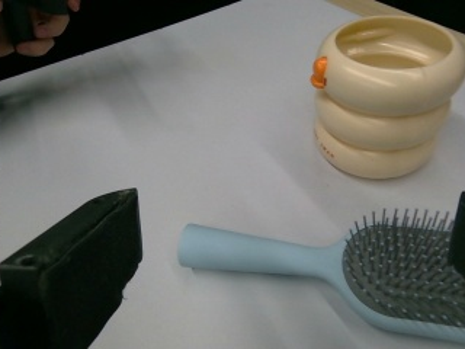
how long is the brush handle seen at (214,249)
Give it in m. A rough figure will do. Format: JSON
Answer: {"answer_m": 0.10}
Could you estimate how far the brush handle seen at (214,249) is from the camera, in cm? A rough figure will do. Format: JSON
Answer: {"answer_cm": 22}
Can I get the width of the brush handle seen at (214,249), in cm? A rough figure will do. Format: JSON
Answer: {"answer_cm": 2}
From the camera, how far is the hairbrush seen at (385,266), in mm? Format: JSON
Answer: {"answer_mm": 189}
